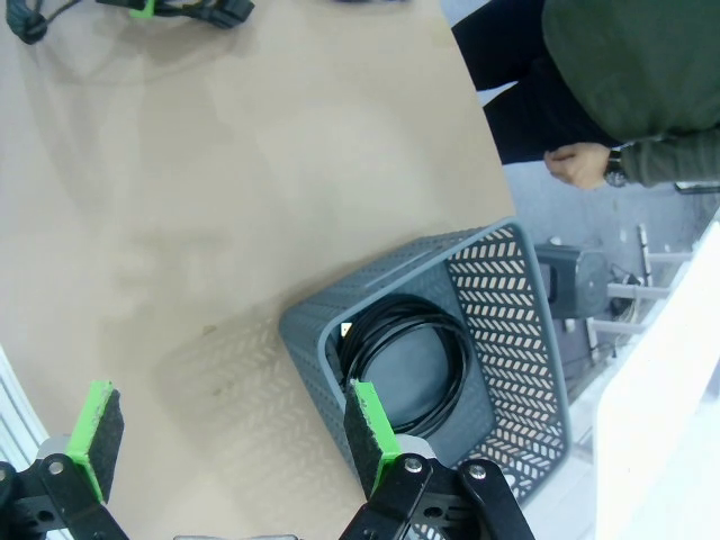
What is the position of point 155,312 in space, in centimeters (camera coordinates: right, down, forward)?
(-18.9, 2.8, 36.1)

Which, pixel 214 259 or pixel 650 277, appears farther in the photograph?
pixel 650 277

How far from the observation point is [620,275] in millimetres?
1669

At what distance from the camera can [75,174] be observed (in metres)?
0.324

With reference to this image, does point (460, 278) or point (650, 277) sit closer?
point (460, 278)

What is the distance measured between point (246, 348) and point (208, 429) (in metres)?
0.092

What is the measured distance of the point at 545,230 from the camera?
1.575 metres

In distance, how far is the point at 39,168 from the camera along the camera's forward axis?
30.6 cm

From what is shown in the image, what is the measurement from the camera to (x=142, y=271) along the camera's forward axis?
1.174 ft

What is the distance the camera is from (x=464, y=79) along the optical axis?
14.60 inches

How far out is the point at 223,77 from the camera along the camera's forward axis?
1.207 ft

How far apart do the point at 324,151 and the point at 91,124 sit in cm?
23.7

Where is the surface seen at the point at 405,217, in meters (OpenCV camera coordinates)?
(0.047, -0.059, 0.369)

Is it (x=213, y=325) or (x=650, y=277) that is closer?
(x=213, y=325)

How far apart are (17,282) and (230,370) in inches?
9.45

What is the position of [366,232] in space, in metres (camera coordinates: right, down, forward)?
(0.011, -0.045, 0.368)

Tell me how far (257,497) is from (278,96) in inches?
15.65

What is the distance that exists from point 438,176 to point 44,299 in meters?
0.402

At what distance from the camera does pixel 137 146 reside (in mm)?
352

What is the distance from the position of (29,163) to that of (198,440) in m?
0.324

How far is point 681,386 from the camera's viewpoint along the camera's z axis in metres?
0.559
